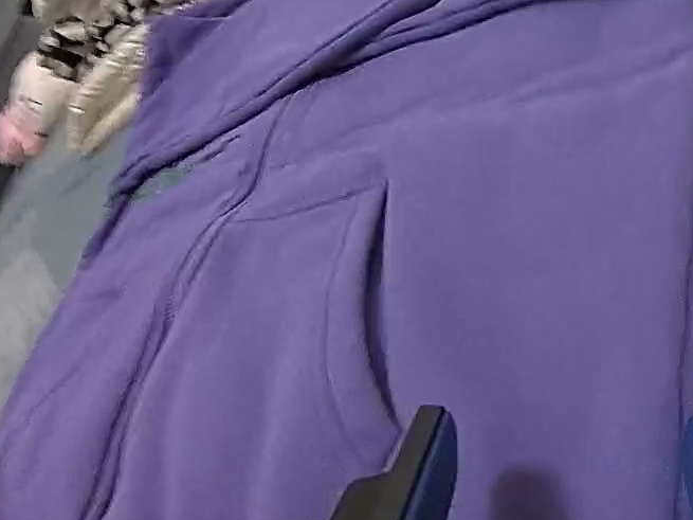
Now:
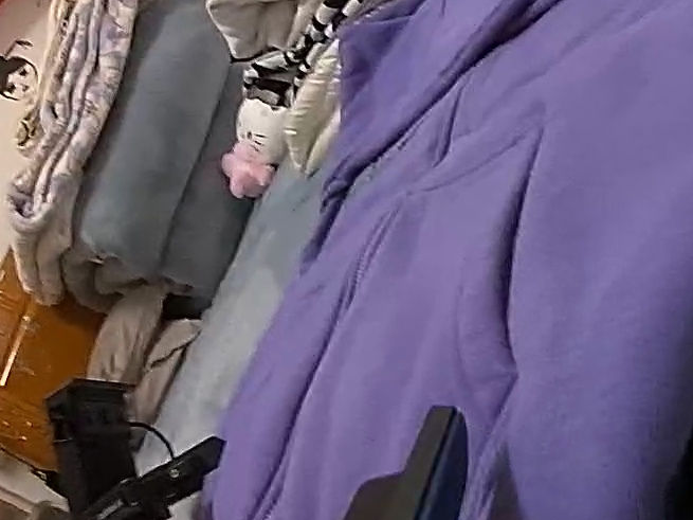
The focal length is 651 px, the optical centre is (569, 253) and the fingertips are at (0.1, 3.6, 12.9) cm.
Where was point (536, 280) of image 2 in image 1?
[413, 350]
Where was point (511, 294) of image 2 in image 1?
[386, 356]
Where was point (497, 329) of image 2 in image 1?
[374, 386]
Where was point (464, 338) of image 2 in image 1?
[339, 389]
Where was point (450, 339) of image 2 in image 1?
[319, 385]
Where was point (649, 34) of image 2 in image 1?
[495, 127]
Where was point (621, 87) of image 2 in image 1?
[468, 176]
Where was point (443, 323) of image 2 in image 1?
[303, 365]
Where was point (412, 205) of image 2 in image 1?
[232, 232]
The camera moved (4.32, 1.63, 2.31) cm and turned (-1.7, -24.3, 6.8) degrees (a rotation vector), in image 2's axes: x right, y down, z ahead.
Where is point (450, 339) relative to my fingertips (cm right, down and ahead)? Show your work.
In image 1: (319, 385)
Lens distortion: too large to triangulate
Depth ≈ 17.9 cm
Right of the camera = (x - centre x) · depth / focal length = (450 - 569) · 17.9 / 651 = -3.3 cm
Down from the camera = (y - centre y) · depth / focal length = (339 - 253) · 17.9 / 651 = 2.4 cm
Offset = (right, down, depth) - fingertips = (-3.3, 2.4, 17.9) - (0.1, 3.6, 12.9) = (-3.4, -1.2, 5.0) cm
Is that point where the fingertips would close? no
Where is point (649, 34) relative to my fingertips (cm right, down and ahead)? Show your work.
In image 1: (495, 127)
Lens distortion: small
Without the rotation = (495, 127) rotated by (1.7, 24.3, -6.8) degrees = (761, 94)
Disparity in x = 761 - 649 = 112 px
Pixels from centre = 761 - 569 = 192 px
Depth = (focal length · move right - pixels from centre · move ahead) / disparity = (651 · 4.32 - 192 · 2.31) / 112 = (2812.32 - 443.52) / 112 = 2368.8 / 112 = 21.2 cm
Right of the camera ≈ 2.7 cm
Down from the camera ≈ -7.5 cm
Offset = (right, down, depth) - fingertips = (2.7, -7.5, 21.2) - (0.1, 3.6, 12.9) = (2.6, -11.1, 8.3) cm
Is that point where the fingertips would close? no
